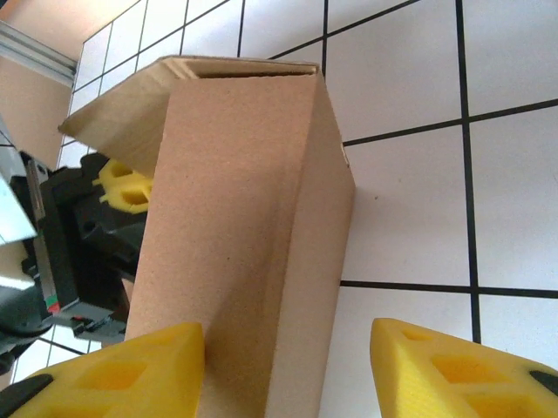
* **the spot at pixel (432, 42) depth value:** 229 mm
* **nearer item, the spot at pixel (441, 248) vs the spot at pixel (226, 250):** the spot at pixel (226, 250)
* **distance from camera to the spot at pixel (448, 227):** 200 mm
